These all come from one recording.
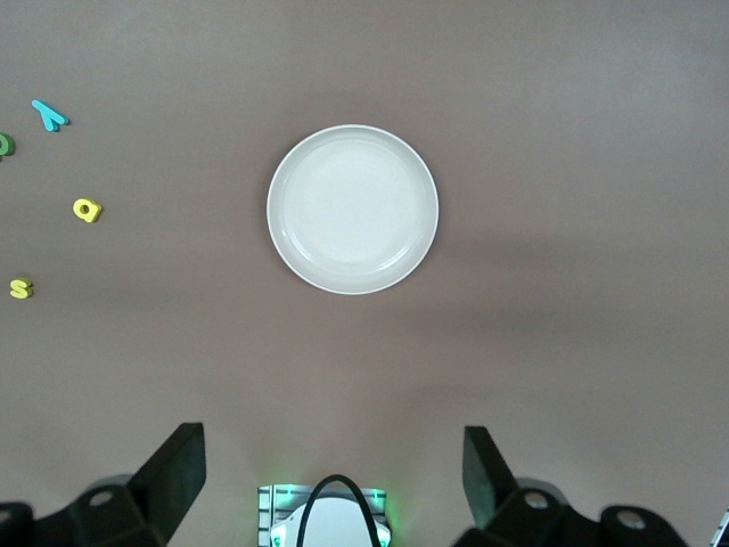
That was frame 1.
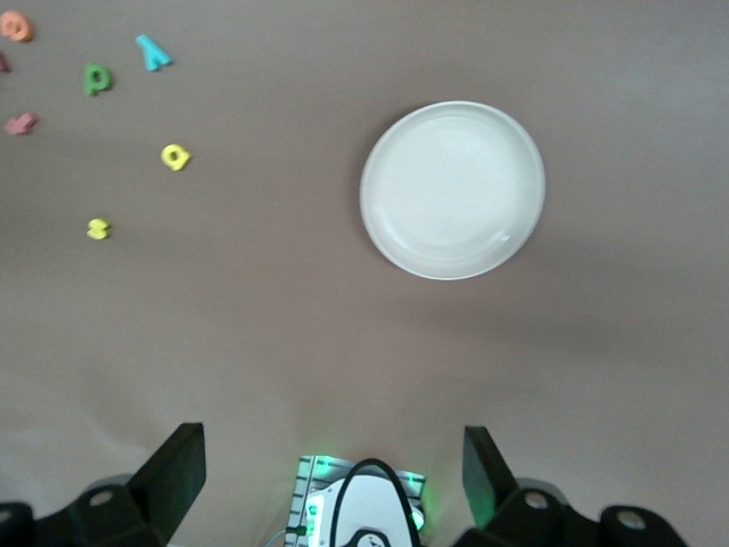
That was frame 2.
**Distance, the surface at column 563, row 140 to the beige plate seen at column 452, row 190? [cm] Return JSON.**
{"value_cm": 13.0}

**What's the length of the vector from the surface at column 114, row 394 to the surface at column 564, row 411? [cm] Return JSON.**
{"value_cm": 64.8}

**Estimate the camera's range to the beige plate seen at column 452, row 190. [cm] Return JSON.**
{"value_cm": 50.1}

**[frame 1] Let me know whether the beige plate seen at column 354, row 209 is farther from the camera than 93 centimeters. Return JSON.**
{"value": false}

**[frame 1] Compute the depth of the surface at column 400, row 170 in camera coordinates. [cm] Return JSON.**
{"value_cm": 51.0}

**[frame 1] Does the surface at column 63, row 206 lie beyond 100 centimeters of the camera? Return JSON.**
{"value": false}

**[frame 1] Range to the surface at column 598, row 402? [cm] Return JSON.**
{"value_cm": 64.0}

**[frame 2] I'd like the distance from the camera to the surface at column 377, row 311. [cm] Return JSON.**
{"value_cm": 56.9}

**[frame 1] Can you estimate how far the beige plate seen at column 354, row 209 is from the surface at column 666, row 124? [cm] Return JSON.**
{"value_cm": 38.1}

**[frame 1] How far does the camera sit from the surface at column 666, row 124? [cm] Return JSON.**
{"value_cm": 51.4}

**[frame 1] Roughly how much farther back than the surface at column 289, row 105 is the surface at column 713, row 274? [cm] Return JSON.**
{"value_cm": 8.9}

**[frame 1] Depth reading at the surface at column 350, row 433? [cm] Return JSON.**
{"value_cm": 64.1}

